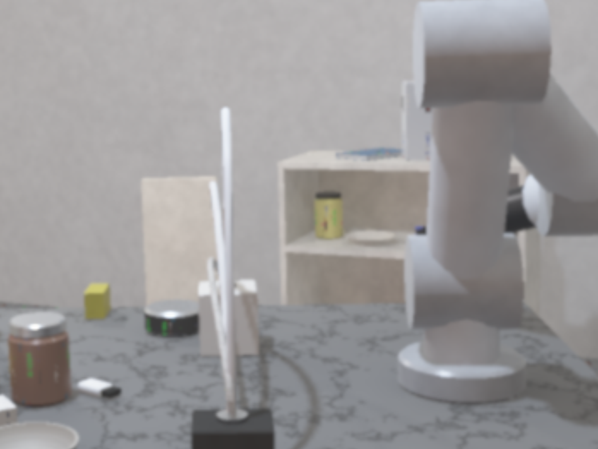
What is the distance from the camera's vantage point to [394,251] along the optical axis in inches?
114.95

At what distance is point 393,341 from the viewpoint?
1.409 m

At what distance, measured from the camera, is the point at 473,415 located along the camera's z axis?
1141 mm

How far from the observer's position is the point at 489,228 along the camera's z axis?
113.6cm

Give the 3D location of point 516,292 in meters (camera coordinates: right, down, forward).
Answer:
(0.231, 0.072, 1.166)

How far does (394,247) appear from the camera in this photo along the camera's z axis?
116.79 inches

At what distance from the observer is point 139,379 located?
4.108 ft

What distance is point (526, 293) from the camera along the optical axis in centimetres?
284.7

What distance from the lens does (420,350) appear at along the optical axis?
49.28 inches

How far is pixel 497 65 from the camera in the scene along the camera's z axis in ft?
3.337

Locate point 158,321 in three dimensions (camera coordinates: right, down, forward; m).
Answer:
(-0.194, 0.134, 1.425)

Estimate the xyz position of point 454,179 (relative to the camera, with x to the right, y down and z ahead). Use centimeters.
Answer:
(15.8, -4.7, 110.4)

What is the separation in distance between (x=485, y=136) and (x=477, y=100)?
0.142 feet
